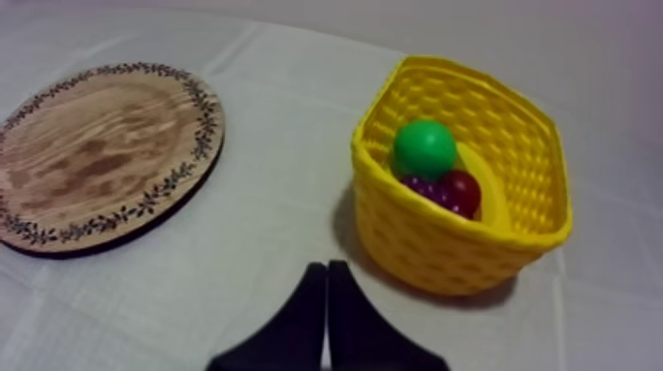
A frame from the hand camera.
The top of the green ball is 7 cm above the tabletop.
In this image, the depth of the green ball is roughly 33 cm.
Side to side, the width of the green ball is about 6 cm.
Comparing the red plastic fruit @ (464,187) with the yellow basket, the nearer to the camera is the yellow basket.
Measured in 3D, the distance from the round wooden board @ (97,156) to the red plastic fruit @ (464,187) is 37 cm.
